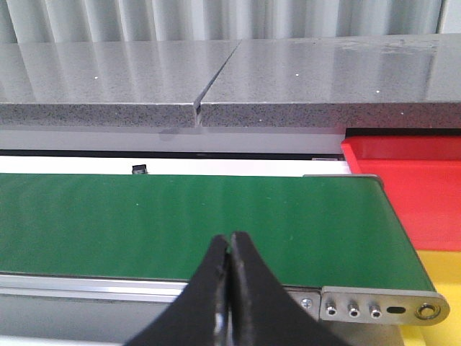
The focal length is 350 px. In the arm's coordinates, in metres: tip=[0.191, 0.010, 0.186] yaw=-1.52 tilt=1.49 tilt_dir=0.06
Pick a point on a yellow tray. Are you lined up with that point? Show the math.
Yellow tray: at (441, 269)
Going straight down, the gripper lands: below the image
Gap right in the image: about 0.175 m
Gap up in the image: about 0.163 m
Image right, in the arm's axes = (cos(yaw), sin(yaw)) = (cos(-1.52), sin(-1.52)) = (0.051, -0.999)
Image up, in the arm's axes = (-sin(yaw), cos(yaw)) = (0.999, 0.051)
Move = gap right * image right + gap up * image up = 0.175 * (0.051, -0.999) + 0.163 * (0.999, 0.051) = (0.172, -0.167) m
Goal = tip + move = (0.191, 0.010) + (0.172, -0.167) = (0.363, -0.157) m
Distance to move = sqrt(0.172^2 + (-0.167)^2) = 0.240 m
Lined up (within 0.02 m)? 0.240 >= 0.02, so no
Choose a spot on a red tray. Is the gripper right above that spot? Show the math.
Red tray: at (421, 181)
Going straight down, the gripper lands: below the image
Gap right in the image: about 0.240 m
Gap up in the image: about 0.338 m
Image right, in the arm's axes = (cos(yaw), sin(yaw)) = (cos(-1.52), sin(-1.52)) = (0.051, -0.999)
Image up, in the arm's axes = (-sin(yaw), cos(yaw)) = (0.999, 0.051)
Move = gap right * image right + gap up * image up = 0.240 * (0.051, -0.999) + 0.338 * (0.999, 0.051) = (0.350, -0.223) m
Goal = tip + move = (0.191, 0.010) + (0.350, -0.223) = (0.541, -0.213) m
Distance to move = sqrt(0.350^2 + (-0.223)^2) = 0.415 m
Lined up (within 0.02 m)? 0.415 >= 0.02, so no
